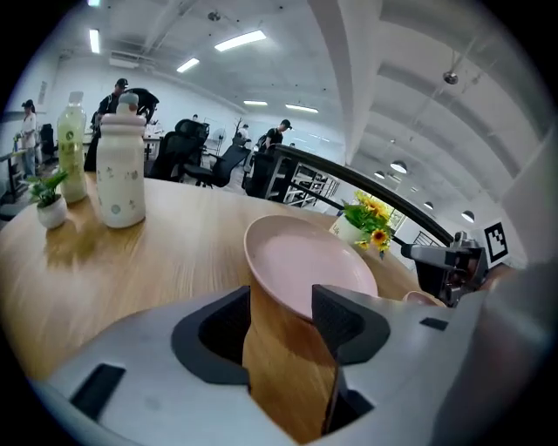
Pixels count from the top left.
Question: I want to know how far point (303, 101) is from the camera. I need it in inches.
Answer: around 139.3 inches

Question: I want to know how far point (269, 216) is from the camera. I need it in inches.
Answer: around 10.7 inches

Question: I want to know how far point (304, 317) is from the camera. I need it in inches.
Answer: around 4.5 inches

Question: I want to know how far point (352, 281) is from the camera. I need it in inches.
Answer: around 8.7 inches

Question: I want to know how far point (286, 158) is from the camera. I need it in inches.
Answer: around 37.0 inches

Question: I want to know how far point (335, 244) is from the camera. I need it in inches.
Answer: around 11.8 inches

